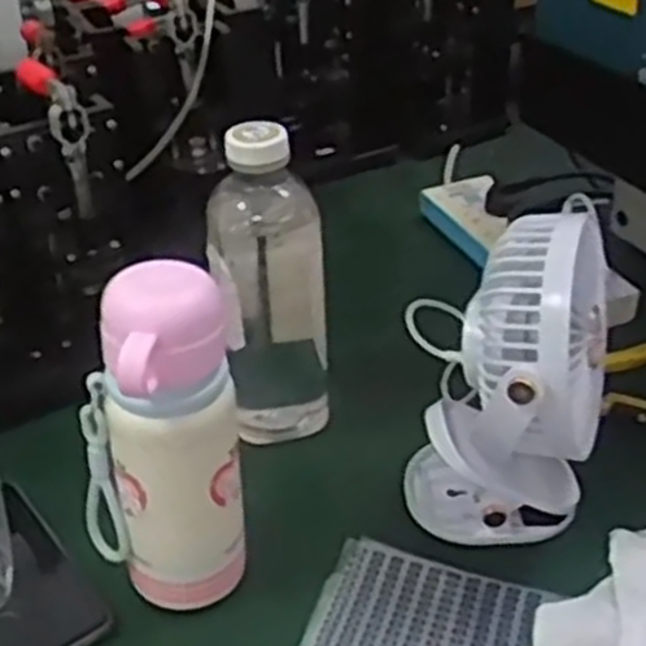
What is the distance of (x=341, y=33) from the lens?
1.048 metres

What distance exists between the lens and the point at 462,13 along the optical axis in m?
1.103

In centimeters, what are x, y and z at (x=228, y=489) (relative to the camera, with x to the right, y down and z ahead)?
(-5.5, 9.8, 58.8)

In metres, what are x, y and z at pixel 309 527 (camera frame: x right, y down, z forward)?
(-0.010, 0.146, 0.719)

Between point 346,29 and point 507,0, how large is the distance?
0.662 ft

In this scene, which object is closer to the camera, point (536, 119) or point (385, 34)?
point (536, 119)

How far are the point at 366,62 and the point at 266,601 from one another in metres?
0.798

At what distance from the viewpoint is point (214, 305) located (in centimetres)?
52.7

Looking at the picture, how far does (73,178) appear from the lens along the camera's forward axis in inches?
29.36

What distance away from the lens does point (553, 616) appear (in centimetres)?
57.8

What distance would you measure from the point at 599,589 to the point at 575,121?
411mm

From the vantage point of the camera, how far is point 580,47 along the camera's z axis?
0.769m

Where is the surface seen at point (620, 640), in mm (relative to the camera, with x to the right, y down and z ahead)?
(166, 177, 572)

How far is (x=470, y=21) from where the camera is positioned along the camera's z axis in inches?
44.31

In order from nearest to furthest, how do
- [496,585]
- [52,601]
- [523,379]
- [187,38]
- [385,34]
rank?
1. [523,379]
2. [496,585]
3. [52,601]
4. [187,38]
5. [385,34]

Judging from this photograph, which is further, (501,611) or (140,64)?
(140,64)

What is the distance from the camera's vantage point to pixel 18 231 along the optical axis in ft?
2.550

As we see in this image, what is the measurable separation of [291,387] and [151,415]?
203 mm

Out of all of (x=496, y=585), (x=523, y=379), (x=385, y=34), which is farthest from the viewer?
(x=385, y=34)

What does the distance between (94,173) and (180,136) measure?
0.173 m

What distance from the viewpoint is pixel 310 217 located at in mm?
676

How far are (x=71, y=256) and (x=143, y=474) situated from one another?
0.273m

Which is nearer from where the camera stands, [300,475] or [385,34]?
[300,475]
